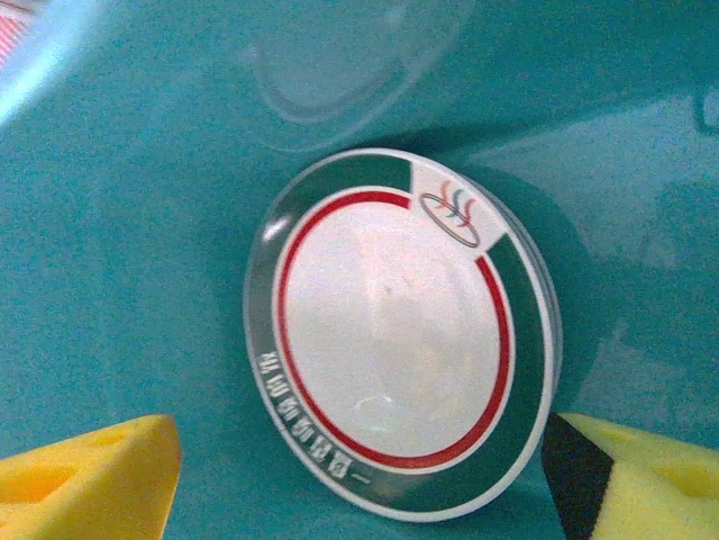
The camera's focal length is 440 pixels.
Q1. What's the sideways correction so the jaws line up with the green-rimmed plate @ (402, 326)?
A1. 0.9 in right

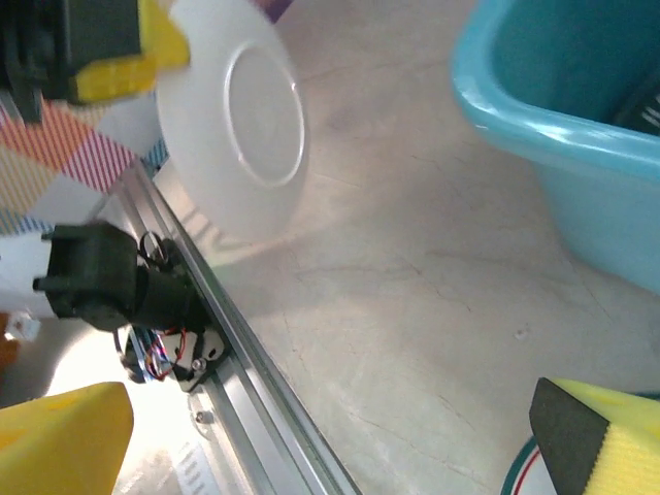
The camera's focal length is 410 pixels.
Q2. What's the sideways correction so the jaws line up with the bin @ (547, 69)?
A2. 4.0 in right

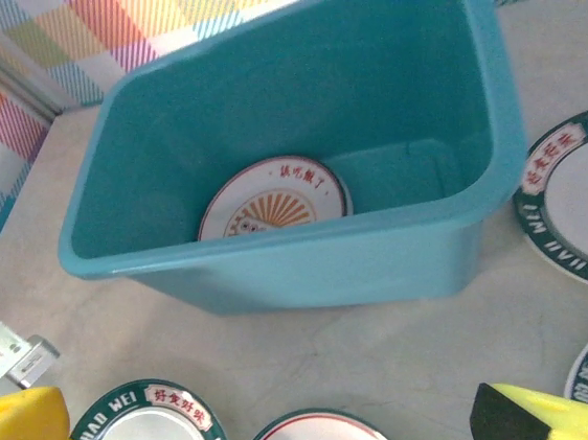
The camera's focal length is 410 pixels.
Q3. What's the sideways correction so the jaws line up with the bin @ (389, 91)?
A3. 4.6 in right

